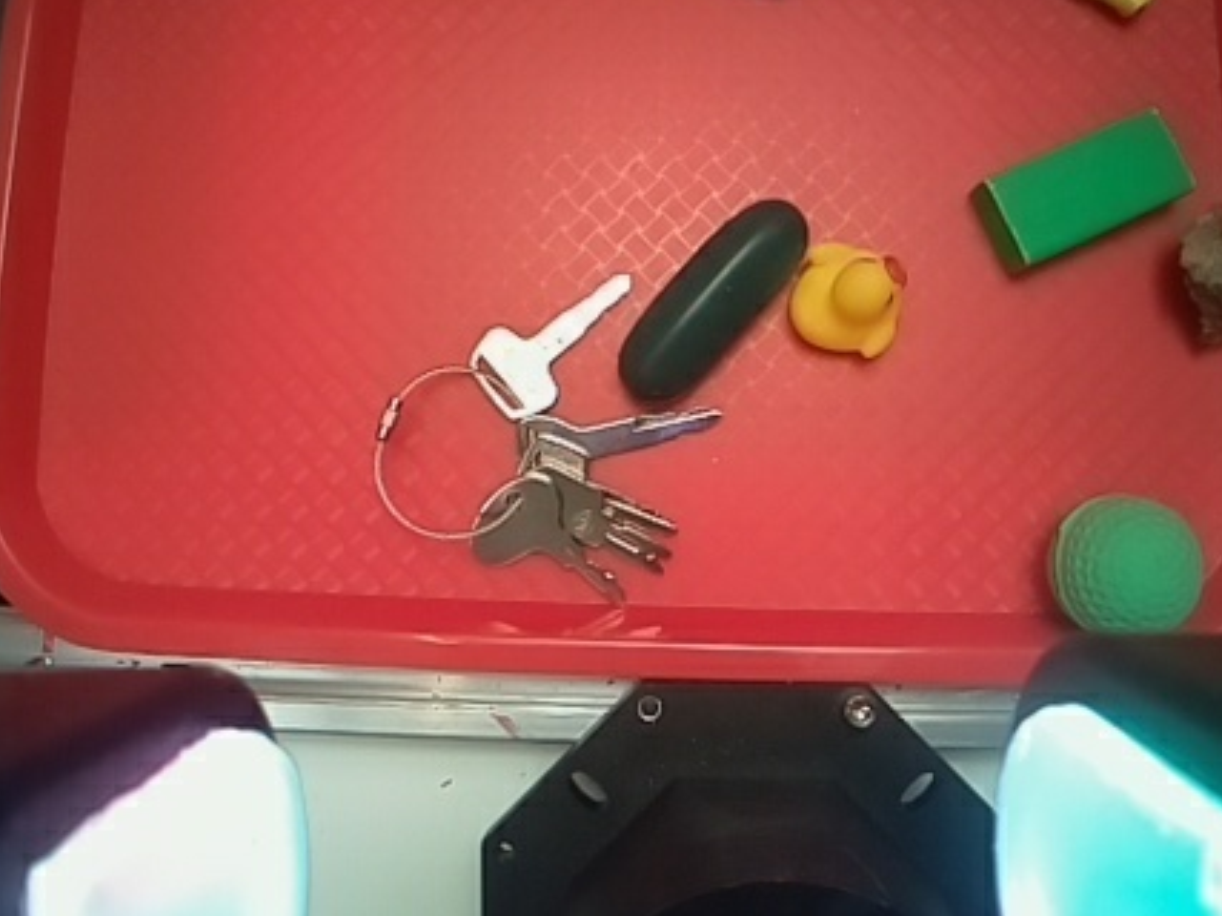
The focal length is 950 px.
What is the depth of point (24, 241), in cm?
28.8
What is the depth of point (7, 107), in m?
0.29
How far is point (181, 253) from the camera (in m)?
0.30
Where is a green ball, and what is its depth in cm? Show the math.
Pixel: (1126, 562)
Edges: (1051, 565), (1203, 565)
Apparent span = 1203 − 1051 = 152 px
Real span ≈ 4.1 cm
Depth = focal length × real span / apparent span = 950 × 4.1 / 152 = 25.6 cm
